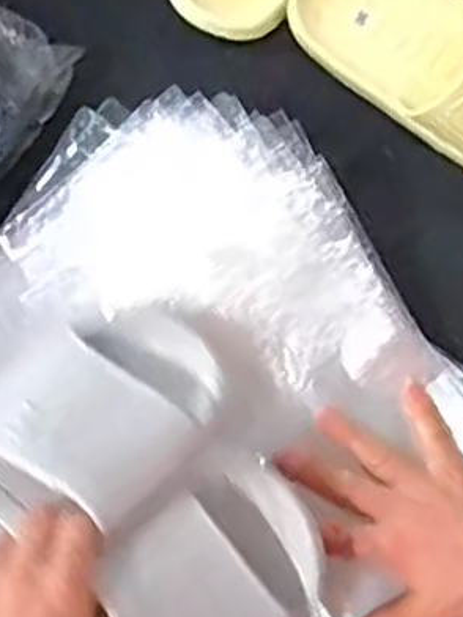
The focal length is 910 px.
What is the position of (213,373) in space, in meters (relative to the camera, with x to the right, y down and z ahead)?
(-0.010, 0.036, 0.510)

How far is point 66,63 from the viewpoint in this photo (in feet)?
2.119

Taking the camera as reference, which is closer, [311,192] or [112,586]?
[112,586]

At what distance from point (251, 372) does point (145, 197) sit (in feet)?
0.409

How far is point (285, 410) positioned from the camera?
55.2 cm

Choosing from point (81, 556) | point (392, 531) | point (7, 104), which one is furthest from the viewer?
point (7, 104)

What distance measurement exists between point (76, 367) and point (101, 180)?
0.140 m

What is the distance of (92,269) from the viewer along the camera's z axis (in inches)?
21.73

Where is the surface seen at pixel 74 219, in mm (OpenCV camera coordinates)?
(-97, -55, 562)

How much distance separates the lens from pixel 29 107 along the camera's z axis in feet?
1.989

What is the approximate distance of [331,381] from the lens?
555 millimetres

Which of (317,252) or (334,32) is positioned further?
(334,32)

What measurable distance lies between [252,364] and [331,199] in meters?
0.109

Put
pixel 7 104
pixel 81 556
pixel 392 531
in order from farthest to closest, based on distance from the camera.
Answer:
pixel 7 104
pixel 392 531
pixel 81 556

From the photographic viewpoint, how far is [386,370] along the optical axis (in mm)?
557

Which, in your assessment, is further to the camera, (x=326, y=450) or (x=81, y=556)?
(x=326, y=450)

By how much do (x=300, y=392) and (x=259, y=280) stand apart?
0.072m

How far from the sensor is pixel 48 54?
641 mm

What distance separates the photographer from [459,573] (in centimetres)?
48.2

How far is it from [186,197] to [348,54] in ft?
0.564

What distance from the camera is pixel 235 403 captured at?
1.794ft

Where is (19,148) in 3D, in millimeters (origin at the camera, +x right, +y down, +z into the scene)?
(-136, -103, 583)

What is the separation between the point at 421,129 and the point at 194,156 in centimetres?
16.8
